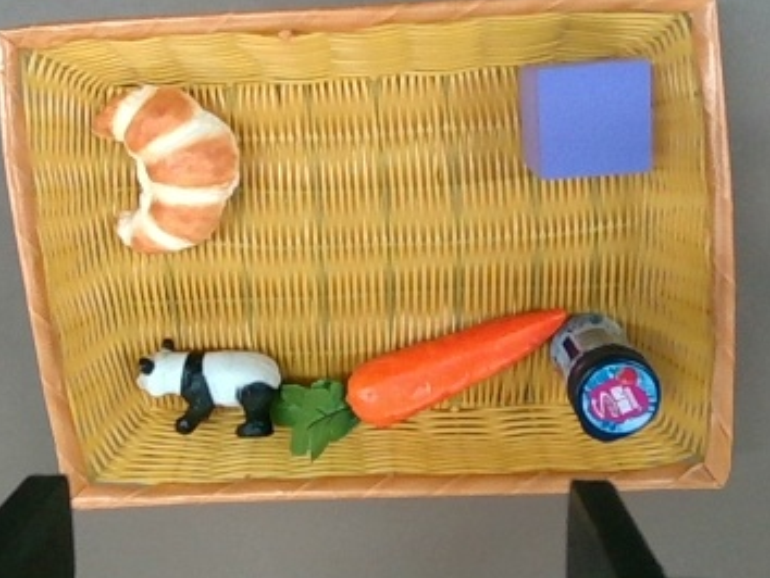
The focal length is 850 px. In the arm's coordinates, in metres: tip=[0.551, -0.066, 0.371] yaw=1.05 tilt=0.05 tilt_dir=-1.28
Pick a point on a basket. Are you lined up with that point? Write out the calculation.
Basket: pixel (388, 224)
Going straight down, the gripper lands at: (375, 238)
Gap right in the picture ≈ 0.008 m
Gap up in the picture ≈ 0.008 m
Picture right, in the arm's axes = (cos(yaw), sin(yaw)) = (cos(1.05), sin(1.05)) = (0.498, 0.867)
Picture up, in the arm's axes = (-sin(yaw), cos(yaw)) = (-0.867, 0.498)
Move = gap right × picture right + gap up × picture up = 0.008 × (0.498, 0.867) + 0.008 × (-0.867, 0.498) = (-0.003, 0.011) m
New position = tip + move = (0.551, -0.066) + (-0.003, 0.011) = (0.548, -0.055) m
Distance to move = √((-0.003)² + 0.011²) = 0.011 m
Lined up (within 0.02 m)? 0.011 < 0.02, so yes
